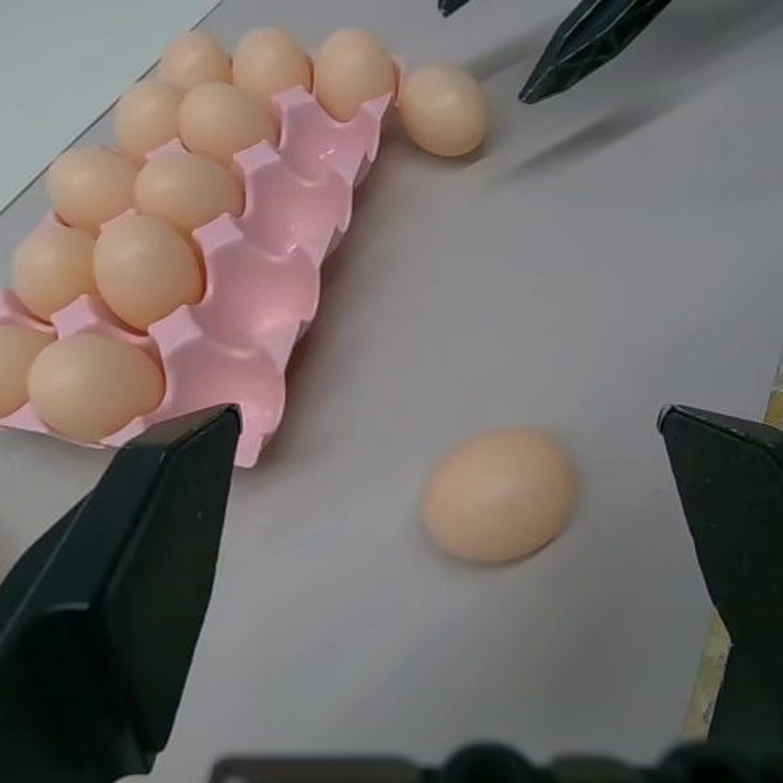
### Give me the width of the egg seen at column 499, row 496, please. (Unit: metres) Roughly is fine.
Around 0.05 m across.

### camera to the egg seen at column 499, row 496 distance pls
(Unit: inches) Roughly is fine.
7 in.

